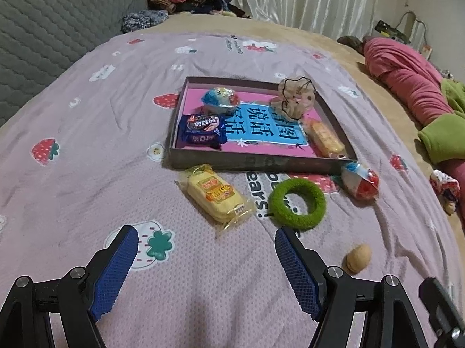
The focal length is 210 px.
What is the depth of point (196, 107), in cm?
40.5
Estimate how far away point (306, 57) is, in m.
0.672
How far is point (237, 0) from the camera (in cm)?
180.4
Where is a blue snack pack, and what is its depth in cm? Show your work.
Position in the image: (203, 130)
Edge pixels: (178, 129), (225, 132)
Apparent span = √((225 - 178)² + (132 - 129)²) = 47 px
Actual span ≈ 7.4 cm
Distance from the camera = focal length · actual span / apparent span = 210 · 7.4 / 47 = 33.1 cm
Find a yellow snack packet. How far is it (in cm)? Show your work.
Position in the image: (207, 188)
Edge pixels: (201, 207), (227, 182)
Apparent span = √((227 - 201)² + (207 - 182)²) = 36 px
Actual span ≈ 4.4 cm
Distance from the camera = focal length · actual span / apparent span = 210 · 4.4 / 36 = 25.7 cm
